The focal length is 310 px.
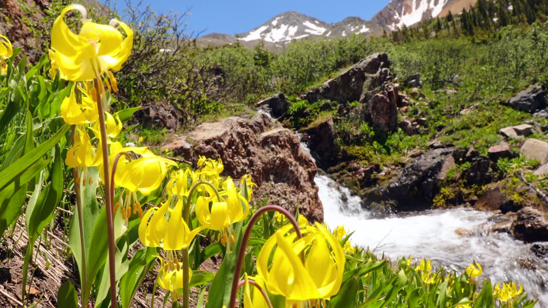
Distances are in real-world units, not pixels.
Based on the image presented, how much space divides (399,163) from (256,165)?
29.6 feet

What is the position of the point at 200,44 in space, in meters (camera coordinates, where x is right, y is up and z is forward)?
(-15.57, 23.19, 65.31)

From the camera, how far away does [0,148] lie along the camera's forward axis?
154 cm

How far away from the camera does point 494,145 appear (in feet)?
37.9

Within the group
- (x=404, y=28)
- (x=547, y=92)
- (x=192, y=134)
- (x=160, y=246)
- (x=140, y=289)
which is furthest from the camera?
(x=404, y=28)

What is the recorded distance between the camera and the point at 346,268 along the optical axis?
1.85 meters

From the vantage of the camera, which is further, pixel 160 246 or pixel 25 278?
pixel 25 278

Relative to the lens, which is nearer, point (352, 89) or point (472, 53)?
point (352, 89)

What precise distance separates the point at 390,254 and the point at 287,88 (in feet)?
38.3

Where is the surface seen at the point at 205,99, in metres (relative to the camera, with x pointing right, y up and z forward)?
(-1.53, 1.21, 6.86)

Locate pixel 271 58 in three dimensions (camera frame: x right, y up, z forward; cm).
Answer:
(-23, 790, 2553)

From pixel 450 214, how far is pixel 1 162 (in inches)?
450

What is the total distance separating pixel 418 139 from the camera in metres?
14.2

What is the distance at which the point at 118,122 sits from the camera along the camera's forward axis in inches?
49.6

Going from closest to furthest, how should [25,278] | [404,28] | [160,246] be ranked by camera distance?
[160,246] < [25,278] < [404,28]

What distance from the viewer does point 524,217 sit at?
306 inches

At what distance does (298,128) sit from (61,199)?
1249 centimetres

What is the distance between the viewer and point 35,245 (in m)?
1.31

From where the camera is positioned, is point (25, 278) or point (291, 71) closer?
point (25, 278)

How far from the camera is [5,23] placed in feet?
14.1

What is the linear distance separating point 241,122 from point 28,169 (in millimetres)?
5301

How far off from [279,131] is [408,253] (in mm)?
4495

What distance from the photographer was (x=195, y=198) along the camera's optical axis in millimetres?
1877
